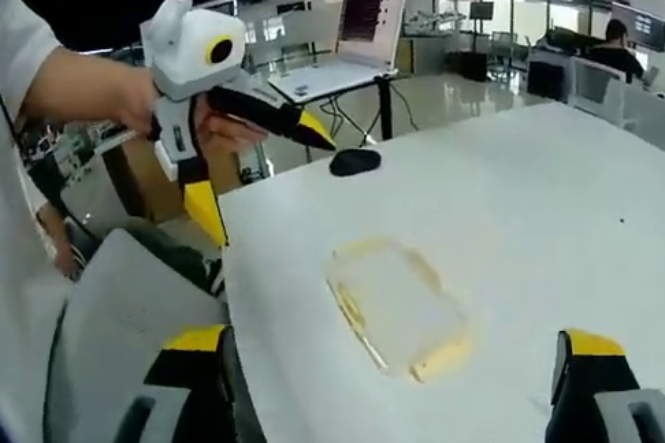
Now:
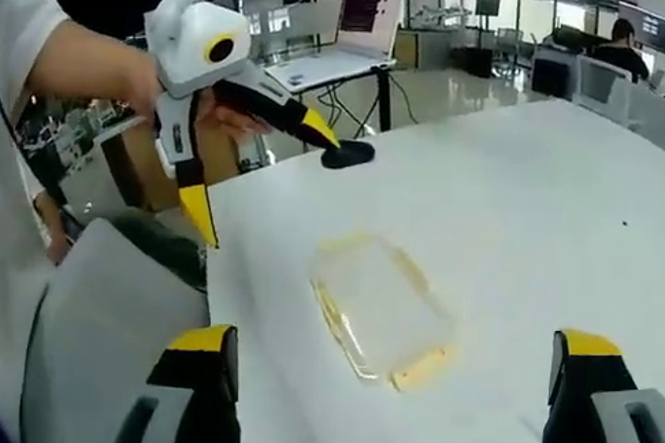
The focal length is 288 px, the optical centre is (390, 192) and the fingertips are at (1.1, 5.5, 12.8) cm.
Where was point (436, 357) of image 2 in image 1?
[453, 348]
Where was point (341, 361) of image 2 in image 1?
[363, 355]
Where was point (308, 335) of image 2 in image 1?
[329, 332]
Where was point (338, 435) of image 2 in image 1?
[364, 425]
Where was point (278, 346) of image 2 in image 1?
[299, 343]
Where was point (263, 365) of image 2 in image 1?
[284, 362]
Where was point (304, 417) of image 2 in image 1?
[329, 409]
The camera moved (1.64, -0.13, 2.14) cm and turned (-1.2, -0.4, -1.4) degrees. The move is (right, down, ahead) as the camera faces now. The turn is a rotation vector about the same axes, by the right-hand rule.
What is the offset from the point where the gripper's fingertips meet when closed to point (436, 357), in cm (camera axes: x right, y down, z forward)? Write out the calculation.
In image 1: (453, 348)
Lens distortion: large, but it mostly cancels out here
With the camera's turn undone = (453, 348) rotated by (1.2, 0.4, 1.4) degrees = (451, 342)
Parallax in x = 451 - 436 = 15 px
Pixels from centre = 451 - 390 = 61 px
Depth = (focal length · move right - pixels from centre · move ahead) / parallax = (288 · 1.64 - 61 · 2.14) / 15 = (472.32 - 130.54) / 15 = 341.78 / 15 = 22.8 cm
Right of the camera ≈ 4.2 cm
Down from the camera ≈ 15.0 cm
From the fingertips = (right, down, depth) - fingertips = (4.2, 15.0, 22.8) - (1.1, 5.5, 12.8) = (3.1, 9.5, 10.0) cm
If I closed now, would that point be between the fingertips? no
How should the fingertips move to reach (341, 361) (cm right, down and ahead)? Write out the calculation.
In image 1: (363, 355)
Lens distortion: too large to triangulate
Depth ≈ 23.5 cm
Right of the camera ≈ -4.6 cm
Down from the camera ≈ 16.0 cm
From the fingertips = (right, down, depth) - fingertips = (-4.6, 16.0, 23.5) - (1.1, 5.5, 12.8) = (-5.7, 10.5, 10.7) cm
If I closed now, would that point be between the fingertips? no
